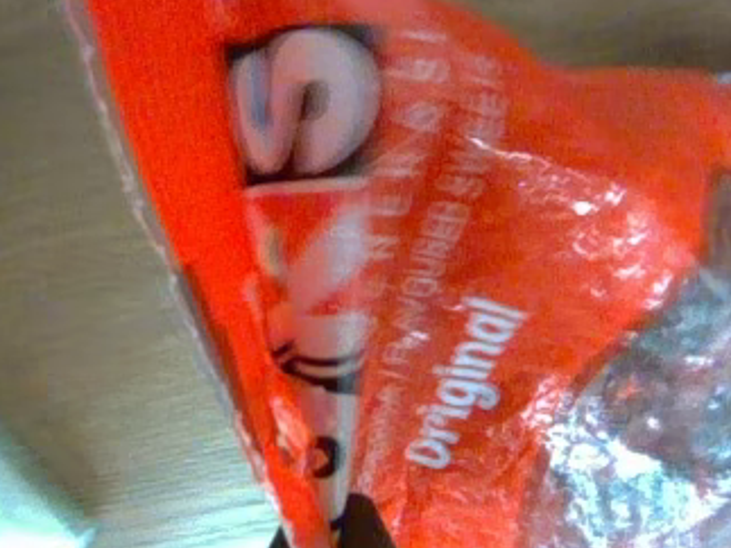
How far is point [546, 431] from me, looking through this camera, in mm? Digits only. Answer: 158
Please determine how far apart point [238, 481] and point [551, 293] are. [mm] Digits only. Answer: 98
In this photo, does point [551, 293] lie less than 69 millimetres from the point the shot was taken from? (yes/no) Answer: No
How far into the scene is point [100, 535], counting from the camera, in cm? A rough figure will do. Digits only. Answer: 22
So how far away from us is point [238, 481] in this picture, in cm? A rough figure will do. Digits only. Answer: 20
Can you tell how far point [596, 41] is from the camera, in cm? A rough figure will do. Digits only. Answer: 15
